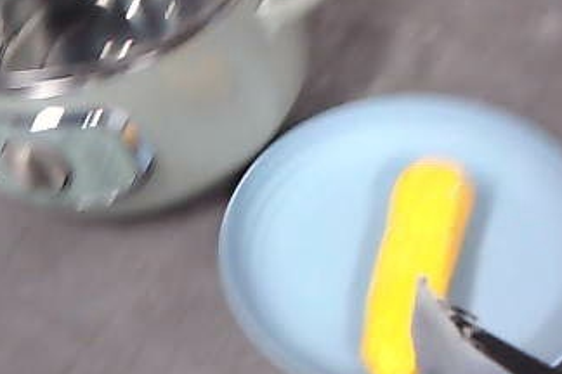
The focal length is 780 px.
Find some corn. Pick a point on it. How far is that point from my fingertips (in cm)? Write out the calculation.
Where the fingertips would meet: pixel (172, 319), depth ≈ 13.4 cm
Corn: pixel (417, 265), depth ≈ 39.4 cm
Forward = object depth − fingertip depth = 39.4 − 13.4 = 26.0 cm
Right of the fingertips ≈ 12.3 cm
Down from the fingertips ≈ 2.3 cm
Straight-line distance = √(forward² + right² + down²) = √(26.0² + 12.3² + 2.3²) = 28.9 cm
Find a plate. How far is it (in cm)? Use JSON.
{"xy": [299, 258], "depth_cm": 45.0}
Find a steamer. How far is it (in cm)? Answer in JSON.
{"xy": [124, 18], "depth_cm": 56.0}
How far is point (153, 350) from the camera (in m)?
0.442
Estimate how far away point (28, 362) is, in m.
0.458
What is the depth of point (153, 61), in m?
0.395
